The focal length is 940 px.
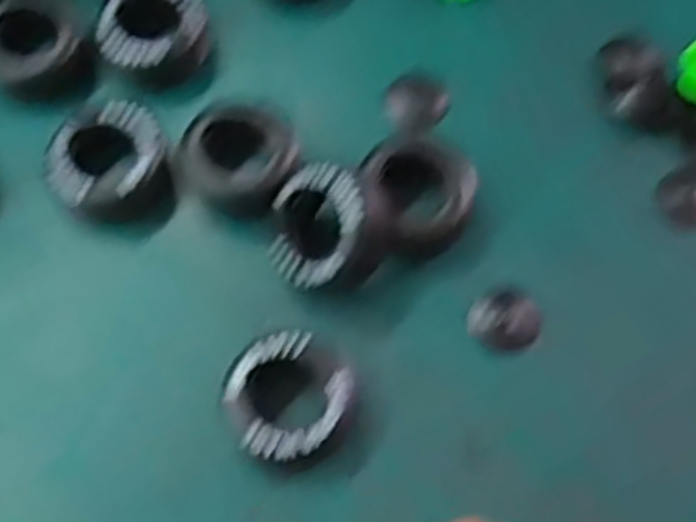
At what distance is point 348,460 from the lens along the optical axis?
1.202ft

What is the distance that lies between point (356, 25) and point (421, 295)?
142 millimetres

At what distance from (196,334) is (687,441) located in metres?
0.199

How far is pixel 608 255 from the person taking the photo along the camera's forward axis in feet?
1.269

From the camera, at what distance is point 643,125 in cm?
41.0

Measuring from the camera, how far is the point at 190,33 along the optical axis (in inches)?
16.49

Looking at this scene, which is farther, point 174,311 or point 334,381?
point 174,311

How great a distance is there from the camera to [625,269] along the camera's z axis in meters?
0.385

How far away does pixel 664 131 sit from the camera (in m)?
0.409

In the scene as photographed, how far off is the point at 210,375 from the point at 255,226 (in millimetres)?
67

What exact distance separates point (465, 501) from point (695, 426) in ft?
0.308

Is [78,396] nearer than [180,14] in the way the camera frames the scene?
Yes

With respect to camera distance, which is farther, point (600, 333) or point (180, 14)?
point (180, 14)

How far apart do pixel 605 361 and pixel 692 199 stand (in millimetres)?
85

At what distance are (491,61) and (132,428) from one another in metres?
0.225

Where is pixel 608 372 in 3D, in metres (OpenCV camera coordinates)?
(0.103, 0.044, 0.368)

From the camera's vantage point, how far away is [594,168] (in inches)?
15.93

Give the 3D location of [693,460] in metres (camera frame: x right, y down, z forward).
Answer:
(0.133, 0.077, 0.356)

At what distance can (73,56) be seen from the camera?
0.435m

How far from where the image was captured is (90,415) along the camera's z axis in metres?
0.375

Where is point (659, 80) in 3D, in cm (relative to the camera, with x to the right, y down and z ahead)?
(13.8, -8.0, 41.1)
